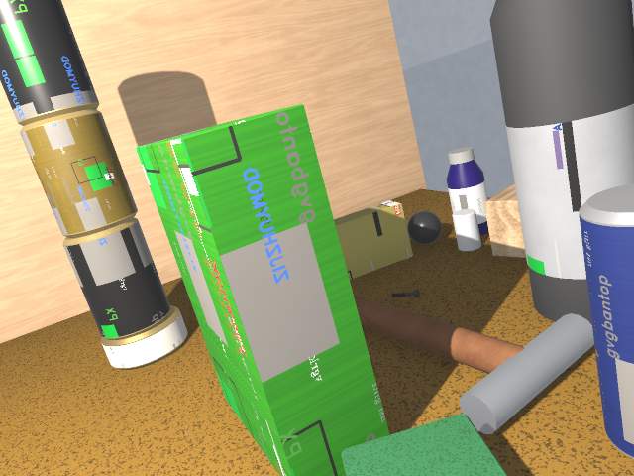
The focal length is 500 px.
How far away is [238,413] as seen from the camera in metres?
0.38

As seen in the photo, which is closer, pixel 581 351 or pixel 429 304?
pixel 581 351

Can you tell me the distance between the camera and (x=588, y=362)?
13.35 inches

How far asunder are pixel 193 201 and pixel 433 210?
0.58m

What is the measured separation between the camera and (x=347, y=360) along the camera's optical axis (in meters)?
0.28

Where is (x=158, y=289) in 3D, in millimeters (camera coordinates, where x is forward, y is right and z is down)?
(519, -164, 53)

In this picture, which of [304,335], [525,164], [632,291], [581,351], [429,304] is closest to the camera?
[632,291]

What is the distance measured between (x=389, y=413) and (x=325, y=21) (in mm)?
665

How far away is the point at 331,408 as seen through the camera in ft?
0.92

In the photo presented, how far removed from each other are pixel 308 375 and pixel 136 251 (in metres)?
0.29

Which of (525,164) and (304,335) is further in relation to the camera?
(525,164)

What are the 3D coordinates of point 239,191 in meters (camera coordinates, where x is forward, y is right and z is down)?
(0.241, -0.037, -0.022)

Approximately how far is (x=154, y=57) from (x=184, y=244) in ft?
1.67

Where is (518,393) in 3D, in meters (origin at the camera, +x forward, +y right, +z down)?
(0.300, 0.120, 0.093)

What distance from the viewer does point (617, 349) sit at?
23.8 cm

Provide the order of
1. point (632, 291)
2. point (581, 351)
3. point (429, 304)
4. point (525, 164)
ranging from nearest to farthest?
point (632, 291), point (581, 351), point (525, 164), point (429, 304)

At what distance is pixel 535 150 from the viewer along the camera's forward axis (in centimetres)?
35.5

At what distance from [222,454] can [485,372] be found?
192mm

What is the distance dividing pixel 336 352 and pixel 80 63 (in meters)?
0.37

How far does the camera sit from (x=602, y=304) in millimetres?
237

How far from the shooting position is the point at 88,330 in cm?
66.4

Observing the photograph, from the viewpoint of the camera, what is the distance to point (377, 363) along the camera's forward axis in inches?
15.98
